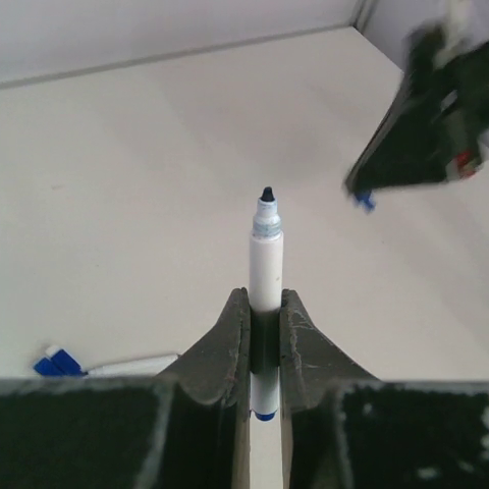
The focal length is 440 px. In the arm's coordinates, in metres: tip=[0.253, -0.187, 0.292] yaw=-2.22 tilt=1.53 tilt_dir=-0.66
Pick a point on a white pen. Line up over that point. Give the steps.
White pen: pixel (266, 260)
Where the gripper would land: (191, 462)
Offset right in the picture: about -0.008 m (measured parallel to the ground, though from here the point appears right of the landing spot)
Offset up in the picture: about -0.009 m (measured parallel to the ground, though from here the point appears above the landing spot)
Picture right, in the arm's axes = (cos(yaw), sin(yaw)) = (cos(-2.22), sin(-2.22)) = (-0.605, -0.797)
Picture up, in the arm's axes = (-sin(yaw), cos(yaw)) = (0.797, -0.605)
Move = offset right * picture right + offset up * picture up = -0.008 * (-0.605, -0.797) + (-0.009) * (0.797, -0.605) = (-0.002, 0.012) m
New position = tip + move = (0.253, -0.187) + (-0.002, 0.012) = (0.251, -0.175) m
Distance to move = sqrt((-0.002)^2 + 0.012^2) = 0.012 m
Lined up before the move (within 0.02 m)? 0.012 < 0.02, so yes
